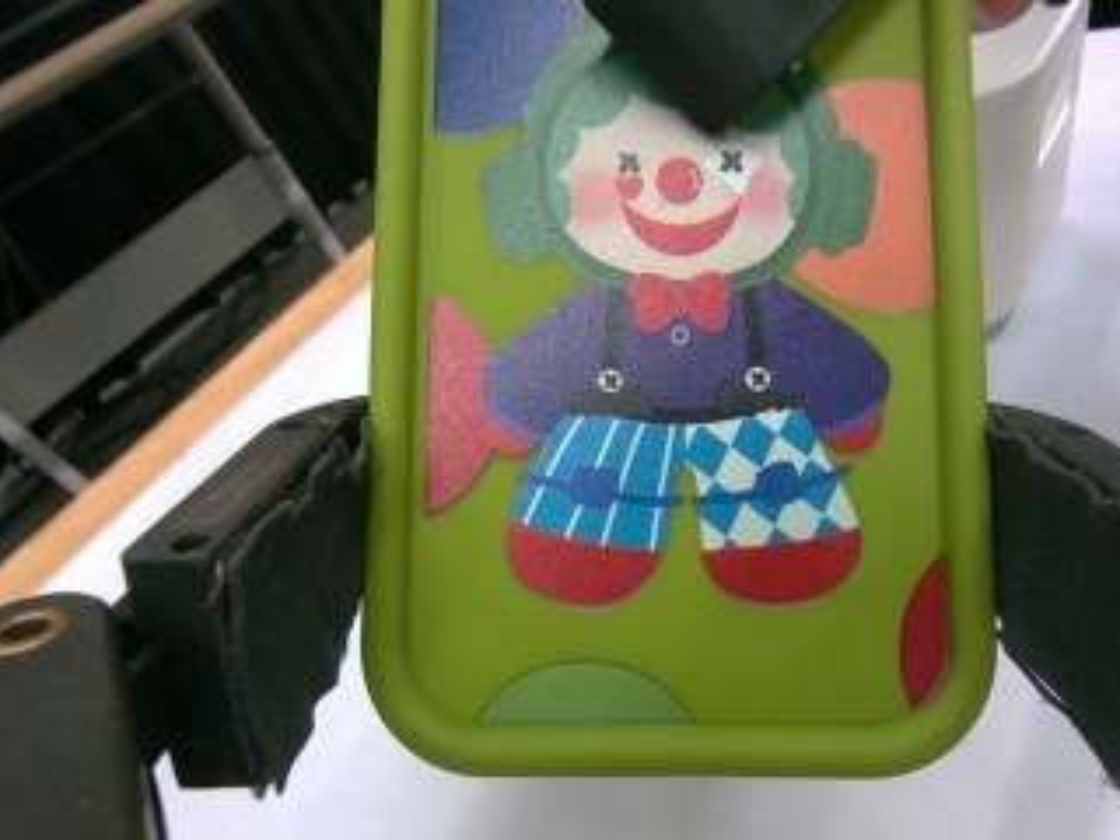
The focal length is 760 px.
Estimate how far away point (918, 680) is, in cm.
8.4
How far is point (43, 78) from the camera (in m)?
0.993
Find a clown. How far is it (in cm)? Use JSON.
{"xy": [687, 372], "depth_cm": 8.9}
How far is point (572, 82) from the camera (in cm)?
9.4
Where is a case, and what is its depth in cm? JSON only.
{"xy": [677, 540], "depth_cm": 8.5}
